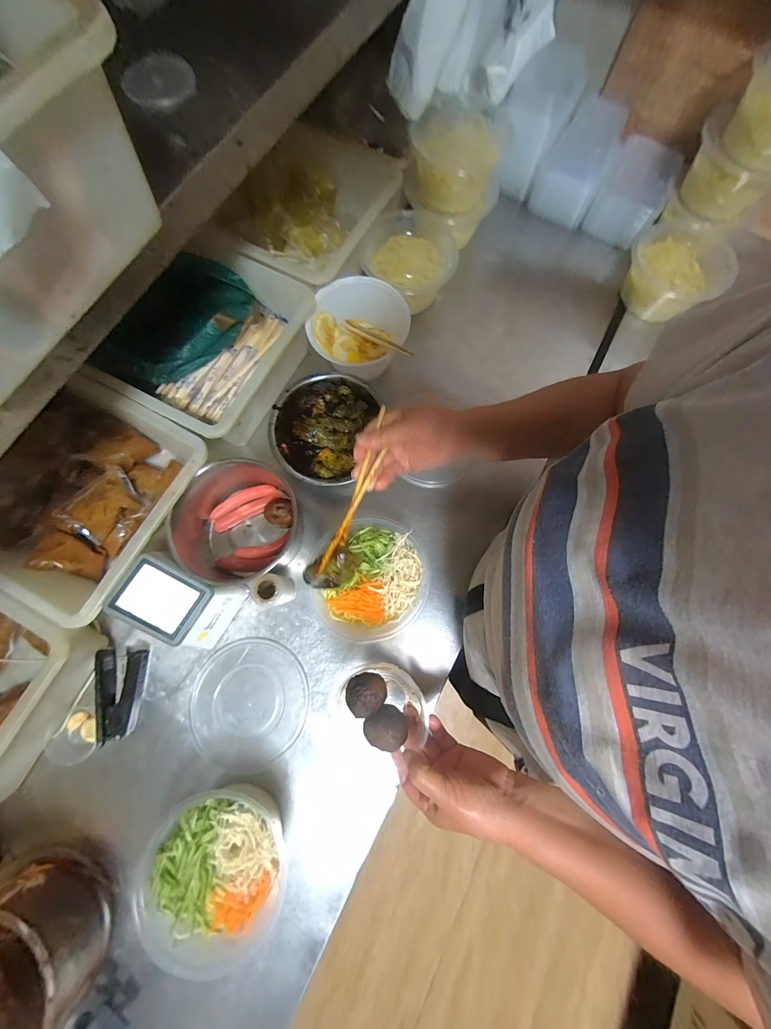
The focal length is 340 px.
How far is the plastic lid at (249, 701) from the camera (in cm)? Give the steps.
Opposite edges: (250, 638), (250, 766)
Actual size: about 18.2 cm
Size in the image = 766 - 638 = 128 px
Depth = focal length * actual size / size in the image = 340 * 18.2 / 128 = 48.3 cm
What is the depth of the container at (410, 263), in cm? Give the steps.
Opposite edges: (378, 222), (446, 284)
Actual size: about 16.6 cm
Size in the image = sqrt((446 - 378)^2 + (284 - 222)^2) = 92 px
Depth = focal length * actual size / size in the image = 340 * 16.6 / 92 = 61.3 cm
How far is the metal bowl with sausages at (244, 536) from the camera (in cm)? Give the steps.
Opposite edges: (168, 521), (298, 521)
Actual size: about 19.4 cm
Size in the image = 298 - 168 = 130 px
Depth = focal length * actual size / size in the image = 340 * 19.4 / 130 = 50.7 cm
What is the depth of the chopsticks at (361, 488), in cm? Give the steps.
Opposite edges: (384, 406), (318, 576)
Actual size: about 19.2 cm
Size in the image = sqrt((384 - 318)^2 + (576 - 406)^2) = 182 px
Depth = focal length * actual size / size in the image = 340 * 19.2 / 182 = 35.9 cm
